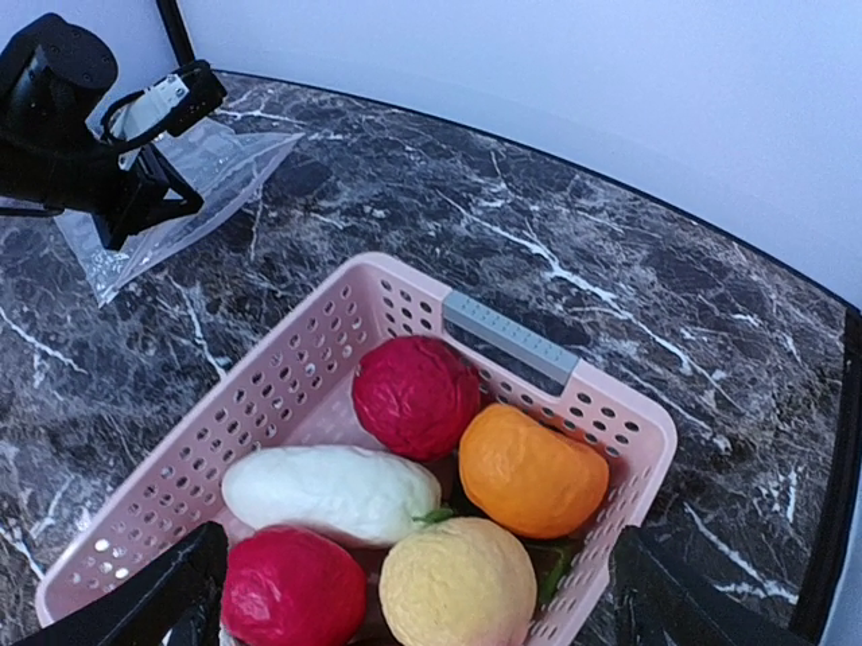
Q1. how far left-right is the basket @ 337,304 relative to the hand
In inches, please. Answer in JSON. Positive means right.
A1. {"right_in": -2.0}

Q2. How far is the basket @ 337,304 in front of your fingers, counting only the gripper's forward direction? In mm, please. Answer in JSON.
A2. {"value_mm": 192}

